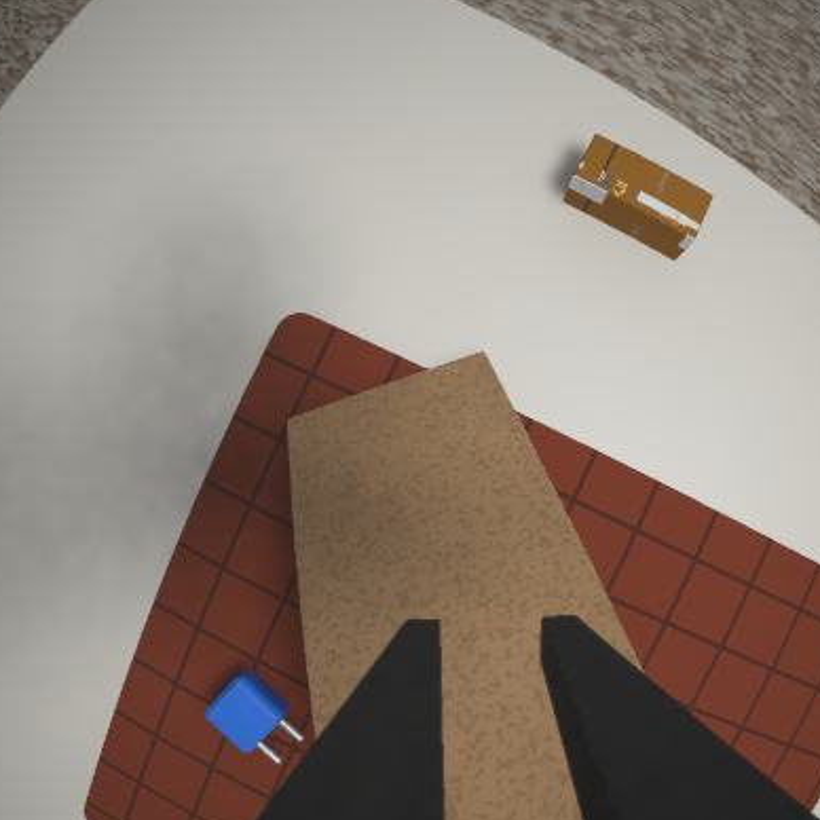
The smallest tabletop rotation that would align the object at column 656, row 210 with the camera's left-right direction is 28 deg.
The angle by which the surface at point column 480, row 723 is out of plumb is 45 deg.
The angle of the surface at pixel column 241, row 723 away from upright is 90 deg.
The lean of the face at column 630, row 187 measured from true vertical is 90 deg.
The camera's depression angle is 83 deg.
